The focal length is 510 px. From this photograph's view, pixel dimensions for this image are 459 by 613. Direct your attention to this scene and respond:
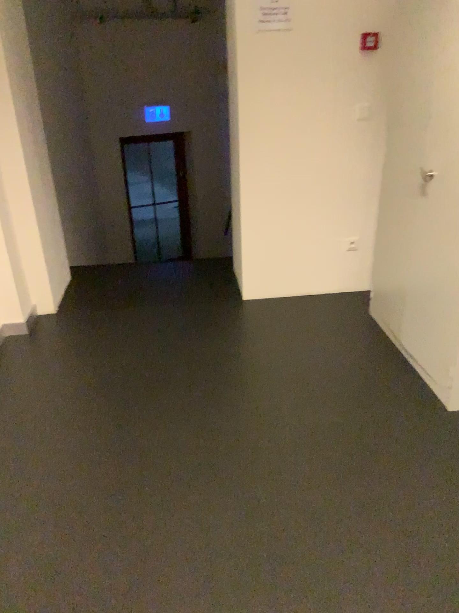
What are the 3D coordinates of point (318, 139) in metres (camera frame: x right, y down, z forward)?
(0.53, -0.95, 2.99)

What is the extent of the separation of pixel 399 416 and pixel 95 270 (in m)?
2.66

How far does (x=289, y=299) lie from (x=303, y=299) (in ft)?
0.31

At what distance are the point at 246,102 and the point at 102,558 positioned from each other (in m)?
2.36

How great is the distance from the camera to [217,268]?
4008 millimetres

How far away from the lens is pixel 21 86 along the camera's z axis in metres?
2.82

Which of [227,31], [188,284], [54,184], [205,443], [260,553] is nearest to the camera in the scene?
[260,553]

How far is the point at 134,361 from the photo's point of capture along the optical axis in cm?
271

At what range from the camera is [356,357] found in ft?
8.81

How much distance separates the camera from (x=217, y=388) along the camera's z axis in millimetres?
2471

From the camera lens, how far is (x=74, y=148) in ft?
15.2

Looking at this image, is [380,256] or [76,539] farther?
[380,256]

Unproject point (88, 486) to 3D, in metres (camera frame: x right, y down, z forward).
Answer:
(-0.53, 0.70, 1.91)

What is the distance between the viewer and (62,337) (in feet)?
9.73

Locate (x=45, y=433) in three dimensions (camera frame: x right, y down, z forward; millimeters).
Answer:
(-792, 577, 2201)

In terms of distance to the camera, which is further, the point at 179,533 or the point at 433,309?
the point at 433,309

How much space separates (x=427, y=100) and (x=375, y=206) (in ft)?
3.04

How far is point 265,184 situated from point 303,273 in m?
0.65

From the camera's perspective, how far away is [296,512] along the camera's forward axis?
5.81 ft

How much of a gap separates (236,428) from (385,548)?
0.77m

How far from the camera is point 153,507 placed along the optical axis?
1811mm

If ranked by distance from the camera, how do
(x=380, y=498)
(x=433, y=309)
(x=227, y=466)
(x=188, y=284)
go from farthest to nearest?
(x=188, y=284) → (x=433, y=309) → (x=227, y=466) → (x=380, y=498)

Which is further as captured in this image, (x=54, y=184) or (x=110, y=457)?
(x=54, y=184)
